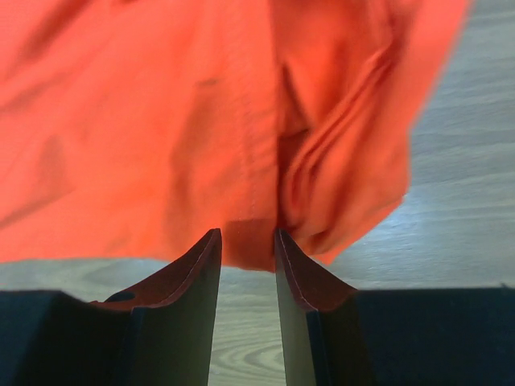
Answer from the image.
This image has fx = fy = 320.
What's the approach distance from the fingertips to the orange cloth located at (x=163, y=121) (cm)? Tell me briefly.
Estimated 5.9 cm.
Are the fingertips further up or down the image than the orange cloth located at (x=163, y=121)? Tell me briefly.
In the image, the fingertips appear further down.
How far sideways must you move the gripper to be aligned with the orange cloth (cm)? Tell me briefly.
Roughly 4.5 cm to the left.
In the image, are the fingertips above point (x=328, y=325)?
Yes.
